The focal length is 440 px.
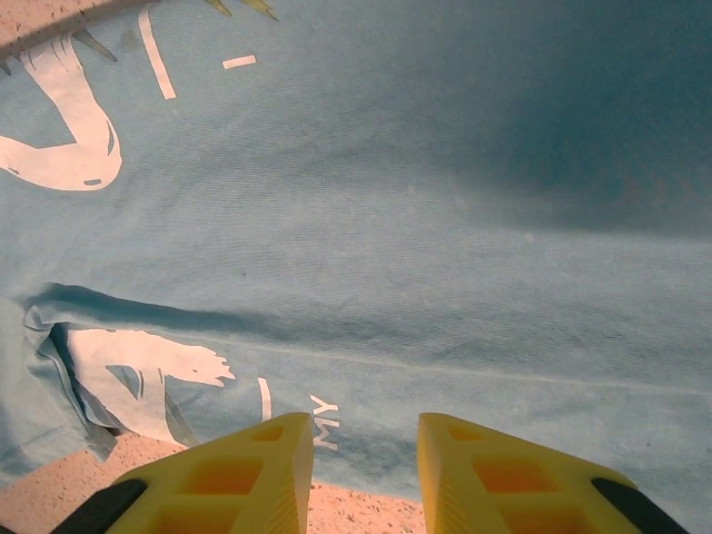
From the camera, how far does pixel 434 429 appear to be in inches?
3.12

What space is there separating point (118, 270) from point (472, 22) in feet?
0.616

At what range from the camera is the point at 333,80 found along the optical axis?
5.34 inches

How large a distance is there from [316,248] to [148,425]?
0.148 m

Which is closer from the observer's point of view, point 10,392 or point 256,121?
point 256,121

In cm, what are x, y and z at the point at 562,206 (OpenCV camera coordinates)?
(5.7, -1.8, 12.2)

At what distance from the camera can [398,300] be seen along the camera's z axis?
15.3 cm

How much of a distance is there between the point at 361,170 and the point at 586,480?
0.107 metres

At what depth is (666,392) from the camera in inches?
5.01

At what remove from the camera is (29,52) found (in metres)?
0.172

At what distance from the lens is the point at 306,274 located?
166mm

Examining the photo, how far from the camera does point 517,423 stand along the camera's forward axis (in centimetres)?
15.1

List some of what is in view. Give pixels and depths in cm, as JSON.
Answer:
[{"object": "flat t-shirt", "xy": [423, 200], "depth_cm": 13.7}]

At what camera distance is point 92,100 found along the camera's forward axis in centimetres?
16.6

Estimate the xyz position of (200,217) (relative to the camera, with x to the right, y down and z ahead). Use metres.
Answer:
(-0.064, -0.022, 0.177)

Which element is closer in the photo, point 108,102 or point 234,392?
point 108,102

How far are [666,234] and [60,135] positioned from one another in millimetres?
218

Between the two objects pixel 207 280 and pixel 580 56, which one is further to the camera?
pixel 207 280
